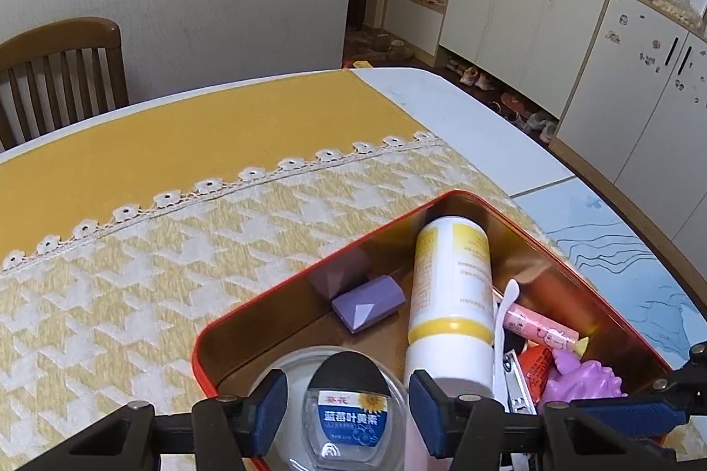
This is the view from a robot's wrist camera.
The real-world width of the purple block at pixel x=368, y=302 is close to two centimetres.
Straight-line distance, the purple block at pixel x=368, y=302 to the red tin box at pixel x=297, y=283: five centimetres.
End to end, the purple block at pixel x=368, y=302 spans about four centimetres.
As far as I can tell, the purple block at pixel x=368, y=302 is twenty-two centimetres from the camera.
